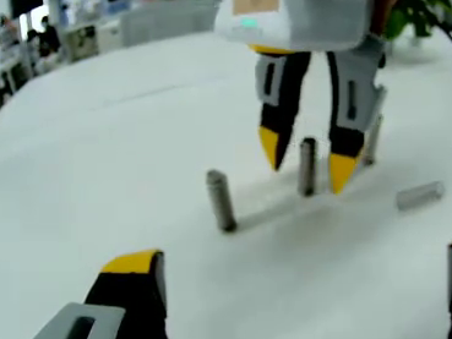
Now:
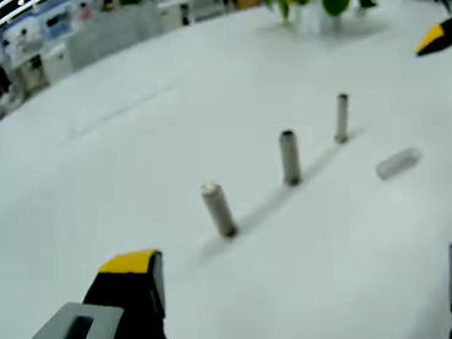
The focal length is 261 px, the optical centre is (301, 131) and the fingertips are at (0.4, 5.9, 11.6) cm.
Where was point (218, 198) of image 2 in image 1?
[222, 188]
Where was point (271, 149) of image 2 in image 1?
[291, 155]
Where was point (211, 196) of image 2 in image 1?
[215, 183]
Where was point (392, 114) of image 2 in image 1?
[425, 146]
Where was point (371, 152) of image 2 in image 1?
[395, 180]
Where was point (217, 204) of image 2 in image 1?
[220, 194]
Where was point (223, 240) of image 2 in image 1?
[222, 233]
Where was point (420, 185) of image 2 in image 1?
[440, 221]
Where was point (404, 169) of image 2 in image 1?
[425, 203]
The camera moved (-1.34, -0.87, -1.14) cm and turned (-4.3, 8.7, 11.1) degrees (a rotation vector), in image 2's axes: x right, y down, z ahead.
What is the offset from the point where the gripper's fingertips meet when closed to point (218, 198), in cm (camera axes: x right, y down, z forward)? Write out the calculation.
Same point in image 1: (222, 188)
Lens distortion: small
With the camera's turn undone = (222, 188) rotated by (4.3, -8.7, -11.1) degrees = (190, 189)
Parallax in x = 190 - 218 = -28 px
Pixels from centre = 190 - 301 = -111 px
Depth = (focal length · move right - pixels from centre · move ahead) / parallax = (261 · (-1.34) - (-111) · (-1.14)) / (-28) = (-349.74 - 126.54) / (-28) = -476.28 / (-28) = 17.0 cm
Right of the camera ≈ -5.8 cm
Down from the camera ≈ 4.7 cm
Offset = (right, down, depth) - fingertips = (-5.8, 4.7, 17.0) - (0.4, 5.9, 11.6) = (-6.2, -1.2, 5.4) cm
Between the fingers? no
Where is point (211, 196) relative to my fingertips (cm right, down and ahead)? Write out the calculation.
Same point in image 1: (215, 183)
Lens distortion: too large to triangulate
Estimated depth ≈ 17.2 cm
Right of the camera ≈ -6.4 cm
Down from the camera ≈ 4.6 cm
Offset = (right, down, depth) - fingertips = (-6.4, 4.6, 17.2) - (0.4, 5.9, 11.6) = (-6.8, -1.3, 5.6) cm
Between the fingers? no
